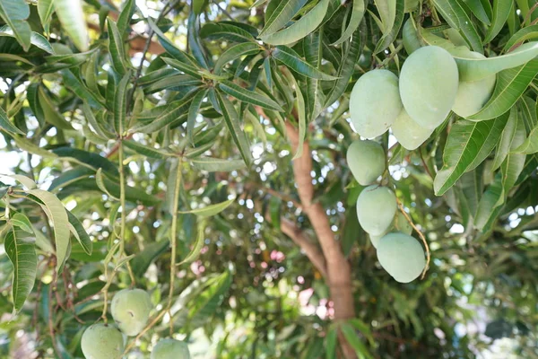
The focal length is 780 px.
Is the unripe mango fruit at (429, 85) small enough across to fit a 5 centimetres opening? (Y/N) N
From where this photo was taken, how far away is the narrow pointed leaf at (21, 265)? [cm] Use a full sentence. In camera coordinates, the narrow pointed leaf at (21, 265) has a depth of 118.2 centimetres.
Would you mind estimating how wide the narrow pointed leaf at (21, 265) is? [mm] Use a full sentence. A grasp on the narrow pointed leaf at (21, 265) requires a jaw opening of about 36 millimetres.
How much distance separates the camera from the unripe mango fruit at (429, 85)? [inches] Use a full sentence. In this image, the depth of the unripe mango fruit at (429, 85) is roughly 37.1 inches.
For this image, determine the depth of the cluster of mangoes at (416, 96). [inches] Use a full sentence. Along the camera's viewing axis, the cluster of mangoes at (416, 96) is 37.8 inches out.
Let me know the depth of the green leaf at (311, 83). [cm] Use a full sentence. The depth of the green leaf at (311, 83) is 118.9 centimetres.
